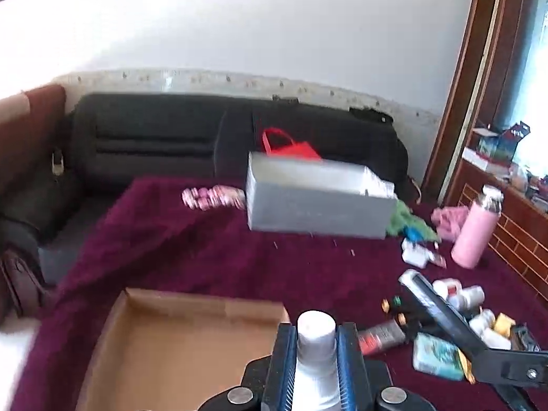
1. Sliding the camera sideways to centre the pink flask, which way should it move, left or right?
right
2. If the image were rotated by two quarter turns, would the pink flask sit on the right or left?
left
